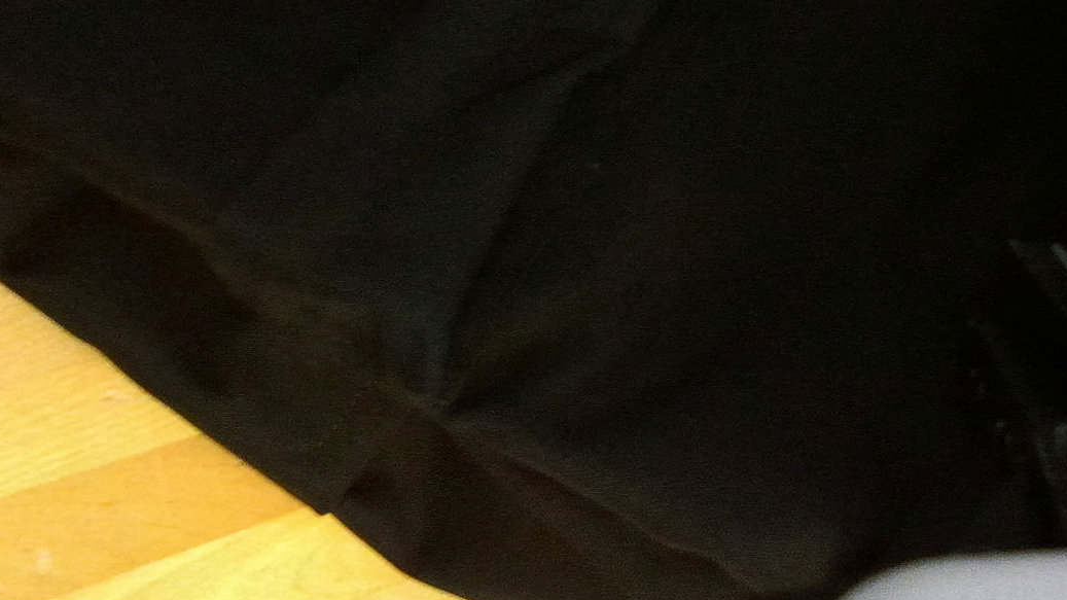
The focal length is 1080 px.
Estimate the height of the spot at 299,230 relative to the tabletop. Approximately 12.7cm.
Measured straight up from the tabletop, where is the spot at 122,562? Approximately 0.0cm.
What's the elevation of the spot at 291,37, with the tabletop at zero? Approximately 11.6cm.
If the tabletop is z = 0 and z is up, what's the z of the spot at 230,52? Approximately 11.4cm.
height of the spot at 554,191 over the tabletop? Approximately 13.2cm.
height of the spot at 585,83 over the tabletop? Approximately 13.1cm.
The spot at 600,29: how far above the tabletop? Approximately 13.1cm.
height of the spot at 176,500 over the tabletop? Approximately 0.0cm.
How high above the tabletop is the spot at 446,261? Approximately 13.3cm.
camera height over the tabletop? Approximately 32.2cm.
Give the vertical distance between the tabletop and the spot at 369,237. Approximately 12.9cm.
